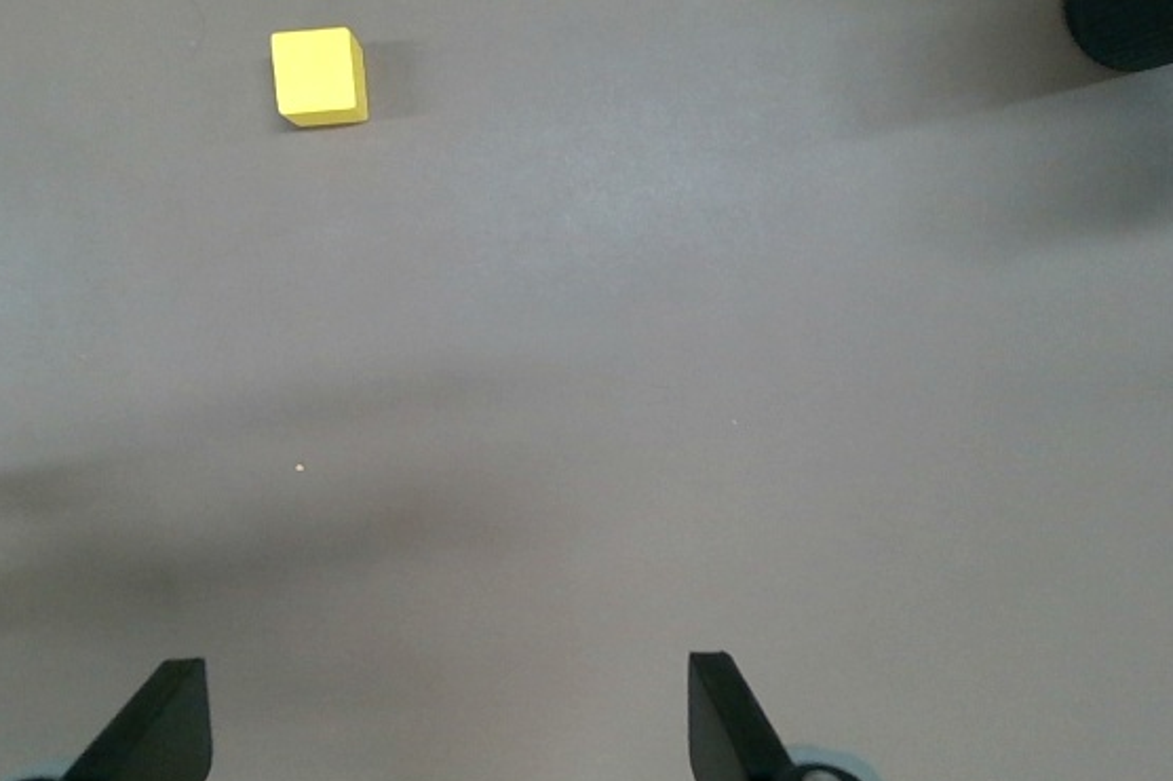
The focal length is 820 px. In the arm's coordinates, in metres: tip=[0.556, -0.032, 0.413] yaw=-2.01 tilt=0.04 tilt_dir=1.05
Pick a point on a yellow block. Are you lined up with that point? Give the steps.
Yellow block: at (317, 62)
Spot straight below the gripper: (503, 390)
Error right in the picture ≈ -0.111 m
Error up in the picture ≈ 0.212 m
Picture right, in the arm's axes = (cos(yaw), sin(yaw)) = (cos(-2.01), sin(-2.01)) = (-0.425, -0.905)
Picture up, in the arm's axes = (-sin(yaw), cos(yaw)) = (0.905, -0.425)
Move = error right * picture right + error up * picture up = -0.111 * (-0.425, -0.905) + 0.212 * (0.905, -0.425) = (0.239, 0.010) m
Goal = tip + move = (0.556, -0.032) + (0.239, 0.010) = (0.795, -0.022) m
Distance to move = sqrt(0.239^2 + 0.010^2) = 0.239 m
Lined up (within 0.02 m)? 0.239 >= 0.02, so no
